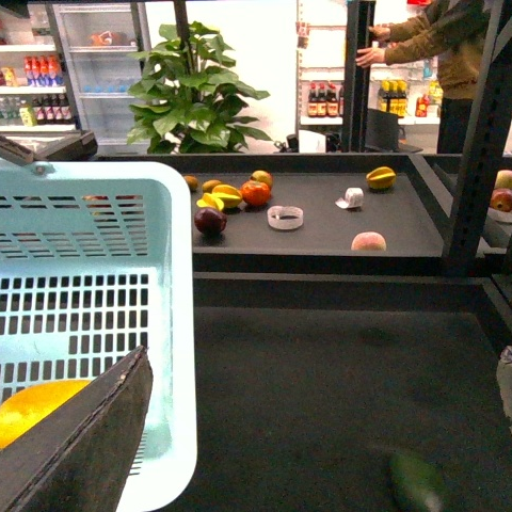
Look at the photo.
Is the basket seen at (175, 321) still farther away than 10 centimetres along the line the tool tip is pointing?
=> Yes
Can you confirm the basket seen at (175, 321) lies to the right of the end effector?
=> No
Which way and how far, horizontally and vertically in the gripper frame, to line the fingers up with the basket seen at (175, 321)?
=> 9.3 centimetres left and 14.5 centimetres down
